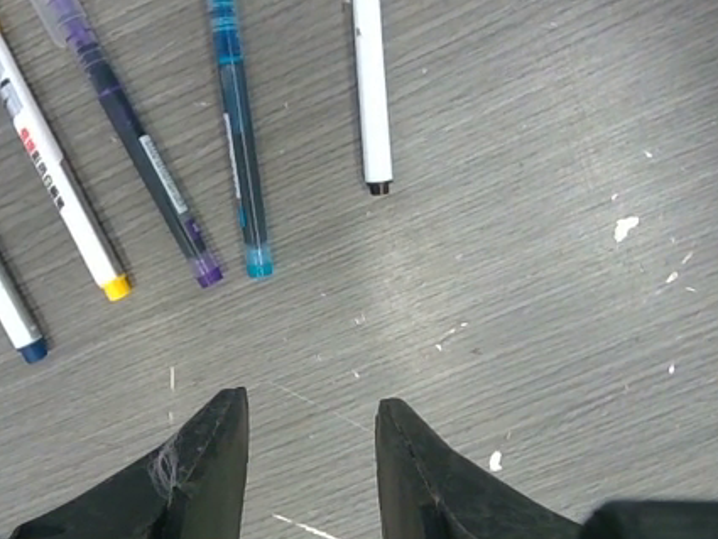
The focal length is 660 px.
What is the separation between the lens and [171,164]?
0.793ft

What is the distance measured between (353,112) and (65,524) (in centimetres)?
19.2

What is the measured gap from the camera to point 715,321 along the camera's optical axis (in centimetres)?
26.8

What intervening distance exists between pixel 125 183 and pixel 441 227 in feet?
0.388

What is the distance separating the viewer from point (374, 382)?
0.869 feet

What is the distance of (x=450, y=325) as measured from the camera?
26.2 cm

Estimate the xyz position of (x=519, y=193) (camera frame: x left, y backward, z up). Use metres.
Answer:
(-0.059, -0.252, 0.028)

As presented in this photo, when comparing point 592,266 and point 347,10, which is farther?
point 592,266

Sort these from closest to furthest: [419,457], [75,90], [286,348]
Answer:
[419,457] < [75,90] < [286,348]

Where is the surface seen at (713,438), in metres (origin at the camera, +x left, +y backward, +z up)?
(-0.148, -0.279, -0.071)

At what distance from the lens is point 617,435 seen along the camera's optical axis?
27.6 centimetres

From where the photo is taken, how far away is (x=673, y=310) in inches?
10.45

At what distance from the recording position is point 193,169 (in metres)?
0.243

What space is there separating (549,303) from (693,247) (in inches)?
2.25

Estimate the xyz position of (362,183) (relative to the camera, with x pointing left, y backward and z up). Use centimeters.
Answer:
(-0.1, -24.8, 3.1)

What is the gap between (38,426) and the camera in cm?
26.0

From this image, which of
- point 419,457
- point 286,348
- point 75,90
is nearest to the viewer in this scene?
point 419,457

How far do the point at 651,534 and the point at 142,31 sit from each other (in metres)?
0.237

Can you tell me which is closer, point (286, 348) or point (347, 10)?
point (347, 10)

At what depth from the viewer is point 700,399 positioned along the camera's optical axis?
27.5 cm

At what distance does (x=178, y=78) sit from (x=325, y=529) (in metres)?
0.192

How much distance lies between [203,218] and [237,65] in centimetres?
5.6
